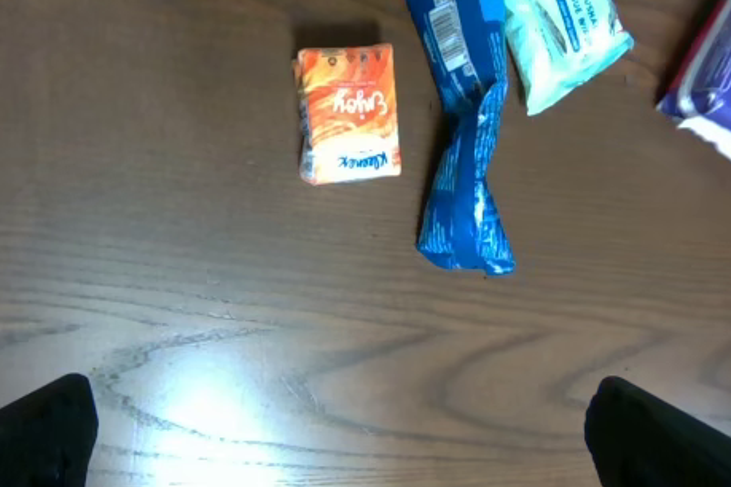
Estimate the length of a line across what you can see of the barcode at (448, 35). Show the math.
Real size ≈ 3.6 cm
Edges: (440, 5), (458, 68)
Size in the image = √((458 - 440)² + (68 - 5)²) = 66 px
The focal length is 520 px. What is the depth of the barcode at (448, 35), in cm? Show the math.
Distance = focal length · real size / size in the image = 520 · 3.6 / 66 = 28.4 cm
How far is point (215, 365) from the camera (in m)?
0.312
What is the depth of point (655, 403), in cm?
7.9
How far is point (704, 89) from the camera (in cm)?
31.7
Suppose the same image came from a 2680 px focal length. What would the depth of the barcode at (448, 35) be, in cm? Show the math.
Distance = focal length · real size / size in the image = 2680 · 3.6 / 66 = 146.2 cm
